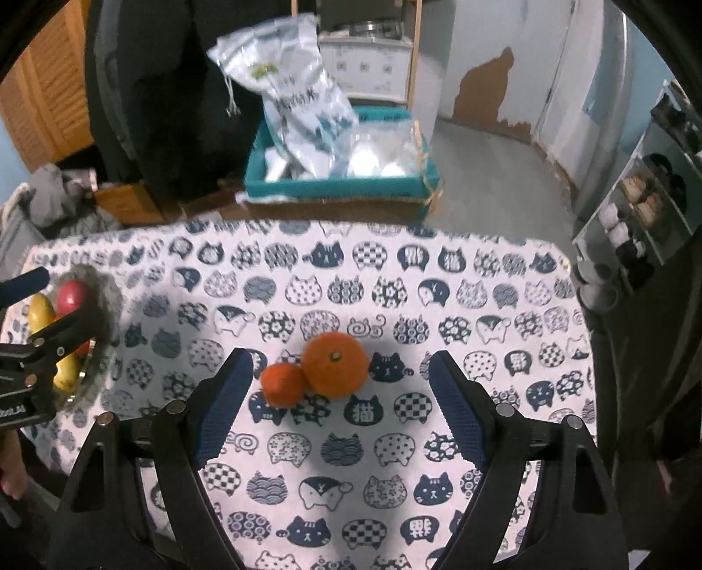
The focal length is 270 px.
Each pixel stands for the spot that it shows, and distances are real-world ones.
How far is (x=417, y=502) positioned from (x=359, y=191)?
0.451 metres

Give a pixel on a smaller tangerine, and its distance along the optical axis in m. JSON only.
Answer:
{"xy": [282, 383], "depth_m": 0.224}

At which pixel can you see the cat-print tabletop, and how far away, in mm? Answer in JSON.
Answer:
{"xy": [395, 281], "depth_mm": 311}

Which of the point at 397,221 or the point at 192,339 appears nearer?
the point at 192,339

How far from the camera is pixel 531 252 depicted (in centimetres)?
31.1

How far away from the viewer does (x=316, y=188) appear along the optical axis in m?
0.437

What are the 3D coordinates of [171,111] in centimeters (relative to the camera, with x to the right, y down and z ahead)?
(-35.1, -36.1, 40.0)

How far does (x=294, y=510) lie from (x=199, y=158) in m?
0.725

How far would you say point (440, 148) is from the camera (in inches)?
44.06

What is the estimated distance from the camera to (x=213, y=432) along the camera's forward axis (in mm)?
70

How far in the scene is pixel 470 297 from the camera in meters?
0.301

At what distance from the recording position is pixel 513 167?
3.538 feet

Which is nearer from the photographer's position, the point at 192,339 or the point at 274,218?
the point at 192,339

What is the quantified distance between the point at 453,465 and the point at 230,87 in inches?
24.39

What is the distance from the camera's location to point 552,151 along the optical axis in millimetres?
1094

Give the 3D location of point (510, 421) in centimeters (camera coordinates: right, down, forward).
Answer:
(5.3, 4.3, 6.4)

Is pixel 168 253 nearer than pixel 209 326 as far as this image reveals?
No

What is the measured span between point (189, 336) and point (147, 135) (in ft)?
1.483

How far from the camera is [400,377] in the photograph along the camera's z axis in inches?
10.43
